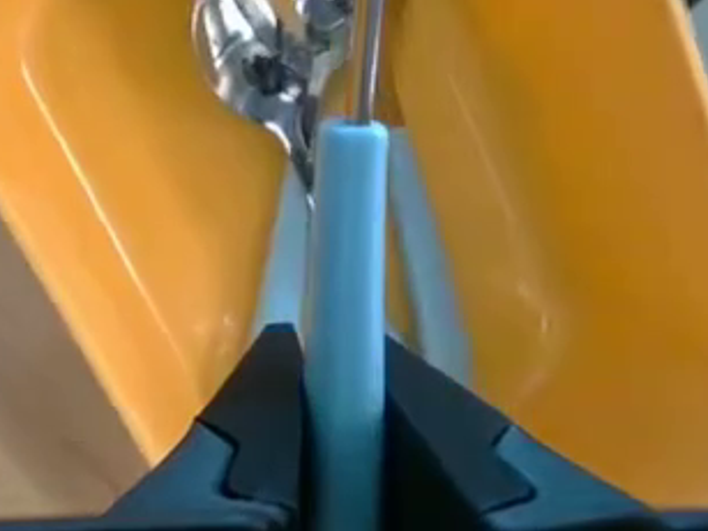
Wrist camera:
farther from camera (the pale-handled utensil at x=347, y=197 vs the surface at x=250, y=105) ... The surface at x=250, y=105.
the pale-handled utensil at x=347, y=197 to the surface at x=430, y=165 dist ... 14.3 cm.
Euclidean distance the surface at x=681, y=199 to the surface at x=250, y=105 ... 10.7 cm.
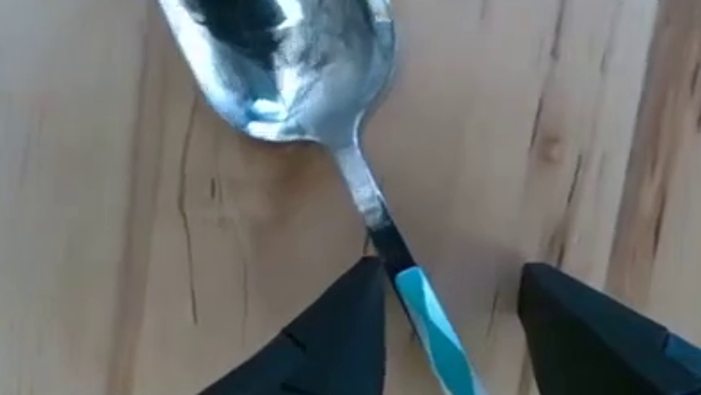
the surface at x=386, y=378 to the surface at x=531, y=9 dist ... 6.6 cm.
Euclidean distance the spoon at x=264, y=15 to the surface at x=376, y=292 ... 4.6 cm.
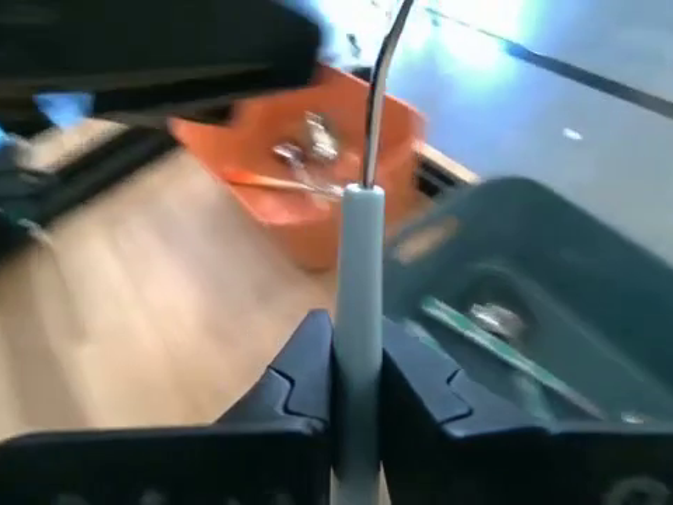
the teal bowl at x=588, y=281 to the silver utensil at x=365, y=253 dist ... 25.2 cm.
Euclidean distance the surface at x=543, y=167 to the surface at x=174, y=75 ... 162.5 cm.
